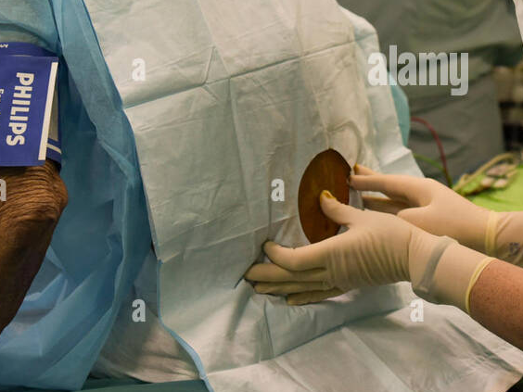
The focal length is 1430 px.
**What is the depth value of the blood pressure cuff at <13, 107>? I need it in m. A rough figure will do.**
1.23

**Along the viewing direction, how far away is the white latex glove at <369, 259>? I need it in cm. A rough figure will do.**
134

